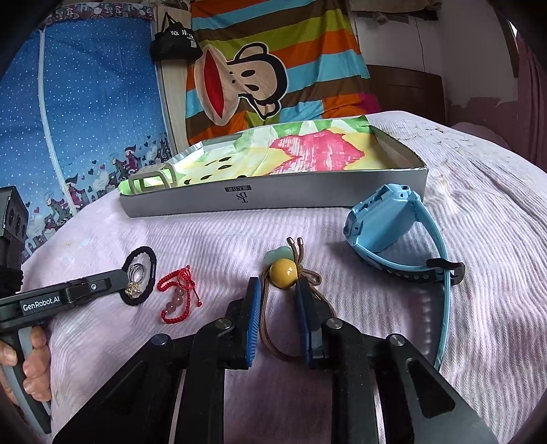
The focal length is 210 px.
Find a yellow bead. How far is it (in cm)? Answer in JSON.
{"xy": [283, 270], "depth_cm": 12.1}
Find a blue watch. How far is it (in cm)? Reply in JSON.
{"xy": [386, 222], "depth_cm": 11.9}
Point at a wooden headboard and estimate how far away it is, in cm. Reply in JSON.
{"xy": [407, 89], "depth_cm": 105.2}
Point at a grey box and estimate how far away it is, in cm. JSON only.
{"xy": [274, 202], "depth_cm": 18.0}
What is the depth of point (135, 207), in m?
0.22
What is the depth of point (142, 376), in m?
0.05
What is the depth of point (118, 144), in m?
0.74
